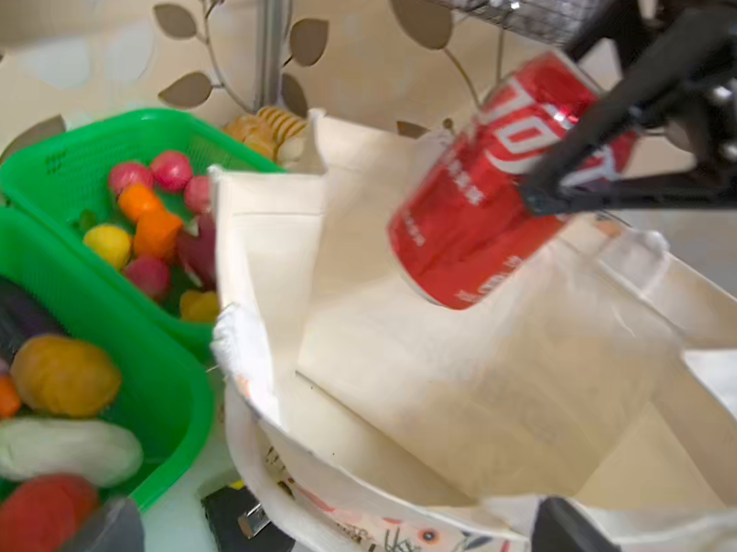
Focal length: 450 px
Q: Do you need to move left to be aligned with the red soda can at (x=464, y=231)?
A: Nope.
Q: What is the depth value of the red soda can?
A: Around 0.20 metres.
